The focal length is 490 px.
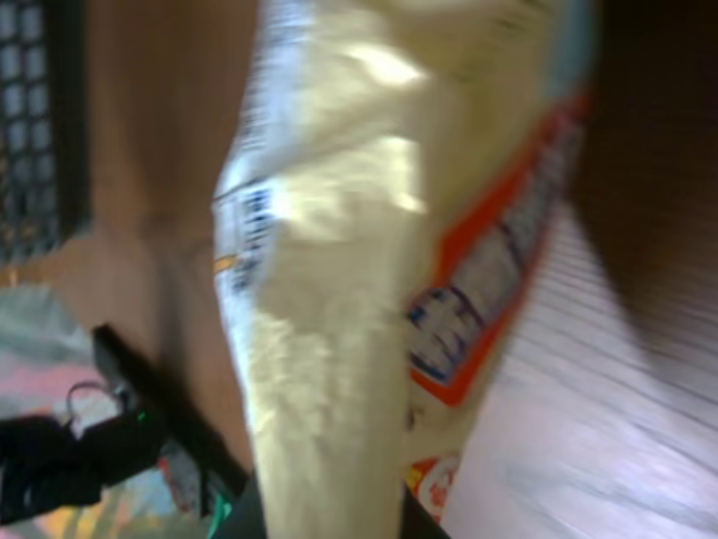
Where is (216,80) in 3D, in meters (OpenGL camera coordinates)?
(-0.099, 0.131, -0.325)

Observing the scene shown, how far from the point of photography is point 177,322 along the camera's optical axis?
0.450 m

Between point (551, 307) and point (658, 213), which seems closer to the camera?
point (658, 213)

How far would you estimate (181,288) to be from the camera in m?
0.428

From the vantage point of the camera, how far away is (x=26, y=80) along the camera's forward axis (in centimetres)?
45.2

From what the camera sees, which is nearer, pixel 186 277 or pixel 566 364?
pixel 566 364

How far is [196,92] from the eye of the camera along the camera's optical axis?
13.66 inches

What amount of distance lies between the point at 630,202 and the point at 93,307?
0.663 meters

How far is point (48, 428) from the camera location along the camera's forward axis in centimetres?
41.3

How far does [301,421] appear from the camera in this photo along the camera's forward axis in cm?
7.1

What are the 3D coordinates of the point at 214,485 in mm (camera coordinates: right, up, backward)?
(-126, -188, -411)

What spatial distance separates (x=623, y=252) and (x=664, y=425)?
2.43 inches

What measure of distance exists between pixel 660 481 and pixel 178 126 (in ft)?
1.208

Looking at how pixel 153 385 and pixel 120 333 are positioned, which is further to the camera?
pixel 120 333

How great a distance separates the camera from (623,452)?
0.619ft

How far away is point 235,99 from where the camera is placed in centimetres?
31.4

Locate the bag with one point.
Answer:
[338,285]

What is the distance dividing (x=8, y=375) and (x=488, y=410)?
102.9 centimetres
